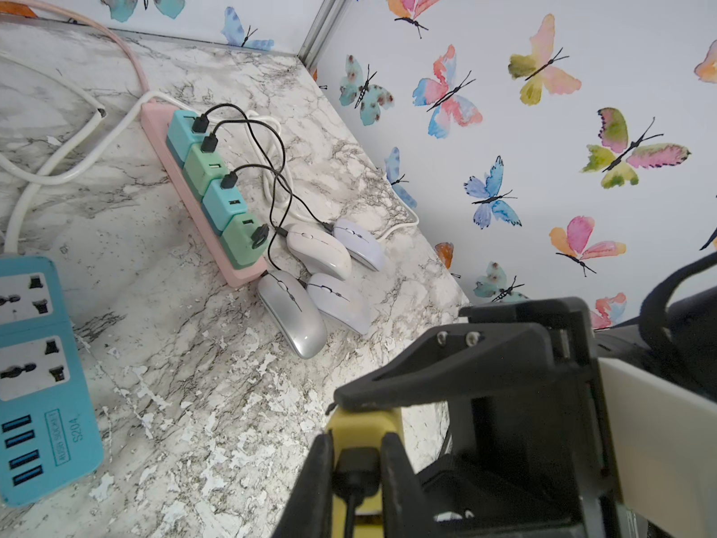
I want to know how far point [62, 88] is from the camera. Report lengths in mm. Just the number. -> 323
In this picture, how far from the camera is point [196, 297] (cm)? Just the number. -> 31.8
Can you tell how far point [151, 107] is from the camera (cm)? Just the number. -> 35.4
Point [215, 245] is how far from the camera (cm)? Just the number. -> 33.3
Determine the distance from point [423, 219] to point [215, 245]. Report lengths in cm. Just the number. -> 54.4
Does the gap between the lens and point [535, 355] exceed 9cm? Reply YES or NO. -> YES
